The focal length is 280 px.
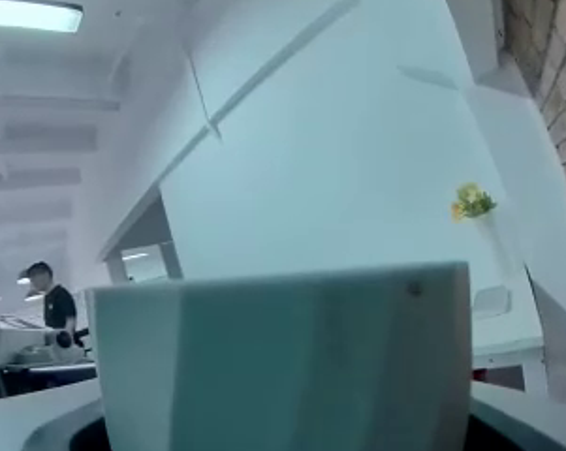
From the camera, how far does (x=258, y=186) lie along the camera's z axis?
1690 millimetres

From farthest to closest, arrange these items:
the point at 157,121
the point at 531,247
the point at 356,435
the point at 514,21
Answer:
the point at 157,121
the point at 531,247
the point at 514,21
the point at 356,435

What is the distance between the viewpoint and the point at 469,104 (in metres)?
0.778

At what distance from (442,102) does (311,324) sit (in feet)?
3.917

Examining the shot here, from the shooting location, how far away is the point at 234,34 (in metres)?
1.566

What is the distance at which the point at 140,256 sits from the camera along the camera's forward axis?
4533mm

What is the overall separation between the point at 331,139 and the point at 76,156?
401.0cm

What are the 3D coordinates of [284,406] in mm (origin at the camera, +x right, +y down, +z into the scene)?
(0, 43, 61)

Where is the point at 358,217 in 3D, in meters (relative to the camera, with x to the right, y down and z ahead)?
(0.349, -0.039, 1.288)

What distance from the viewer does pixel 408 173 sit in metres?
1.099

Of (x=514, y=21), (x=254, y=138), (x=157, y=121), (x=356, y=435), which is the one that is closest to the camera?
(x=356, y=435)

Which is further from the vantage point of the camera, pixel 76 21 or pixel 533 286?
pixel 76 21

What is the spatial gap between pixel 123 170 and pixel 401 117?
3009 mm

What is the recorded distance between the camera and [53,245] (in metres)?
4.720

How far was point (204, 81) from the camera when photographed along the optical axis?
181.9 centimetres

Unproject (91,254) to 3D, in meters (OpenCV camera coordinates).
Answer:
(-3.437, 0.520, 4.556)

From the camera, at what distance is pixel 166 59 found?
2102 millimetres

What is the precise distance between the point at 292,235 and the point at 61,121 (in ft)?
11.284

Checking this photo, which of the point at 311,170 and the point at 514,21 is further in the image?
the point at 311,170

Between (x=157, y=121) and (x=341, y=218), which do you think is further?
(x=157, y=121)

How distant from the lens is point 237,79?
159.9 centimetres

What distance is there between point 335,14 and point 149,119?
194.2 centimetres

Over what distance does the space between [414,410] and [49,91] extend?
11.010 ft
